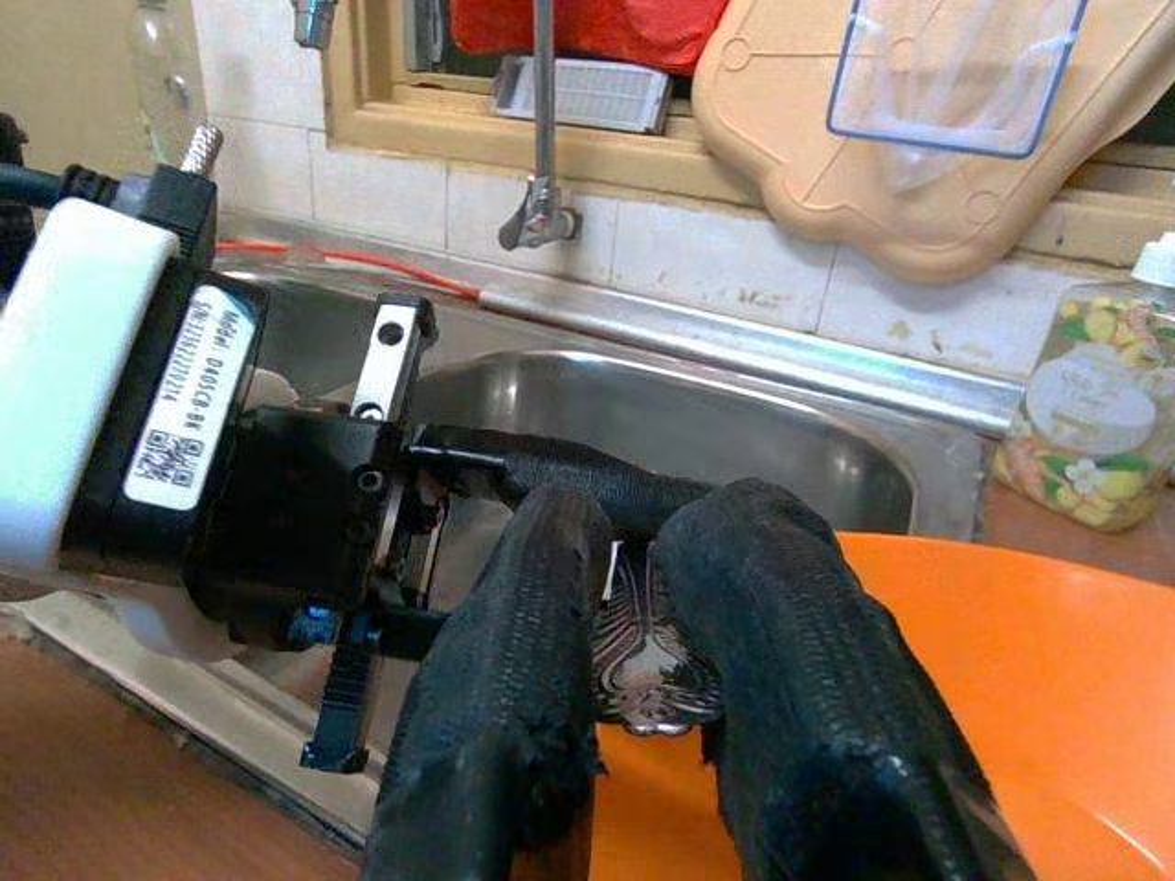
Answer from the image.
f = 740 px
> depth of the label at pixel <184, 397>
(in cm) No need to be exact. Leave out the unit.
10
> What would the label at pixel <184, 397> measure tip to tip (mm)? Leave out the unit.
31
